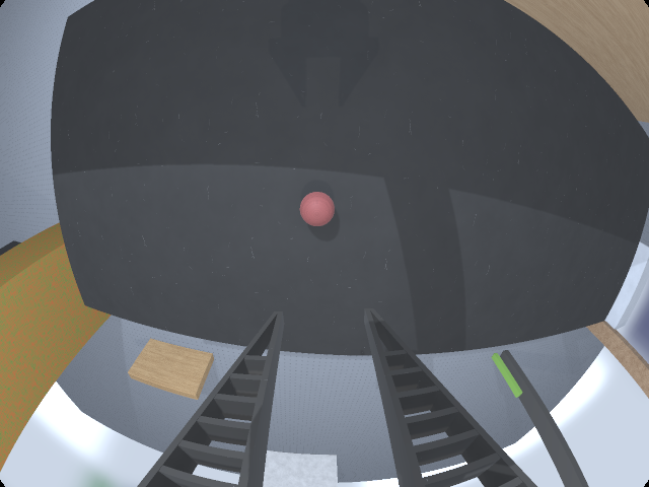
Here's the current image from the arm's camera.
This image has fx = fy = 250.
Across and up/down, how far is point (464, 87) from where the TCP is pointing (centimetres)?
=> Right 20 cm / up 18 cm.
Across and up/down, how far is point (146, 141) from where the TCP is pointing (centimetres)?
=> Left 26 cm / up 11 cm.
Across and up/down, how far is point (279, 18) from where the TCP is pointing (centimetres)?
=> Left 5 cm / up 26 cm.
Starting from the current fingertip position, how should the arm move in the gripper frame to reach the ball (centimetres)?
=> Left 0 cm / up 0 cm / forward 19 cm.
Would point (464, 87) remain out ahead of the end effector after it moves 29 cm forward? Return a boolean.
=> False
